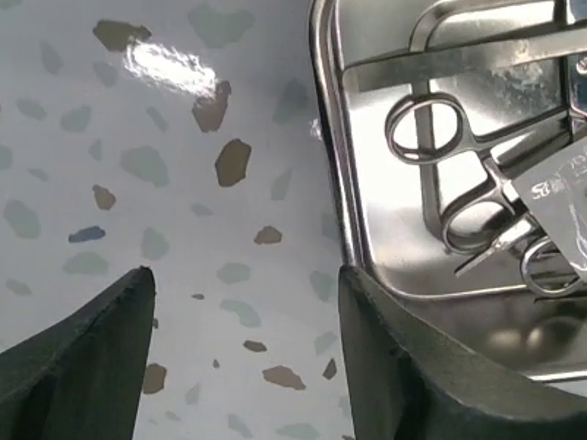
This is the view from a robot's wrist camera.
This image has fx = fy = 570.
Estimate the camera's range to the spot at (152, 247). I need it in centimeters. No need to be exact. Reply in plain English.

Relative to the camera, the spot at (152, 247) sits at a depth of 23 centimeters.

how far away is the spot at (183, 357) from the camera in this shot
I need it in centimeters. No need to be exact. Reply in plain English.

The spot at (183, 357) lies at roughly 26 centimeters from the camera.

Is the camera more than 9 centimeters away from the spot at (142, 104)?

yes

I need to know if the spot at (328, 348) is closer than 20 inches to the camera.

yes

